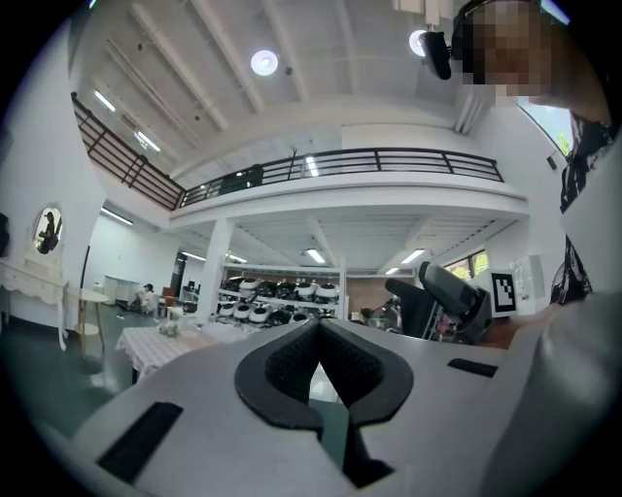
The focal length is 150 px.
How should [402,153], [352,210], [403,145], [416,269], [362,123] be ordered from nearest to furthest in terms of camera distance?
[352,210] < [402,153] < [403,145] < [362,123] < [416,269]

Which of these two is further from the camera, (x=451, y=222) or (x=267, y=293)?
(x=451, y=222)

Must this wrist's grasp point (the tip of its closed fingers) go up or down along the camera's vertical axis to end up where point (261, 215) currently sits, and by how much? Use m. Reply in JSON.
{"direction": "up", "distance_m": 0.559}

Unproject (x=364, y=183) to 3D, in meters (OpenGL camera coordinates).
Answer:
(0.649, 0.842, -1.797)

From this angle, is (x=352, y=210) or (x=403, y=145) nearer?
(x=352, y=210)

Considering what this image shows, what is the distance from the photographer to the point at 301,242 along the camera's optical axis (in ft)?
13.471

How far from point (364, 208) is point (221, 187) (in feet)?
10.945

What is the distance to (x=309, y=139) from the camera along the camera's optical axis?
4508mm

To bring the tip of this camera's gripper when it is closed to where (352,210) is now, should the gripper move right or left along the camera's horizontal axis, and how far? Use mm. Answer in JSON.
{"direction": "right", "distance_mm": 487}

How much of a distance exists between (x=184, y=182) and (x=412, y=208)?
9.426 m

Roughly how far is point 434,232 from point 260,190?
3.642 meters

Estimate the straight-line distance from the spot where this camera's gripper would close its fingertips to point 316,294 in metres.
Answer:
1.714

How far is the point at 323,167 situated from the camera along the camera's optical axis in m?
2.388

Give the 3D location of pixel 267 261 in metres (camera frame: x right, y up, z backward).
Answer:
(-2.061, -0.608, -6.133)

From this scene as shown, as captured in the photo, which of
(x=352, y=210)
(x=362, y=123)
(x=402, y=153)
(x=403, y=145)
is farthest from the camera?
(x=362, y=123)

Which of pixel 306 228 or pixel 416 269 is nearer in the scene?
pixel 306 228

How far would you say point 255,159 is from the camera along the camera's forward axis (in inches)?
207.84

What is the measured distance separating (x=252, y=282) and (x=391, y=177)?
2492 mm

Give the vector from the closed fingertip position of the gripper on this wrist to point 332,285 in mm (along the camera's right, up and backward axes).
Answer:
(212, -439, -1727)

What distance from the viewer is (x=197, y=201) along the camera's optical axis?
314.9 cm

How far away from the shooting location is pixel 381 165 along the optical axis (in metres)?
2.158

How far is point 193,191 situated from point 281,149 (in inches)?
134.44

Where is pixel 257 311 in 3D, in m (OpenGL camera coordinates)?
(-0.835, -0.910, -1.918)

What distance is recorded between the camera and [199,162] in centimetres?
390.4

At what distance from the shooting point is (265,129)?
10.628 feet

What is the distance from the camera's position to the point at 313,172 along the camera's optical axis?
2483 millimetres

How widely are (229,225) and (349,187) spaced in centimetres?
217.3
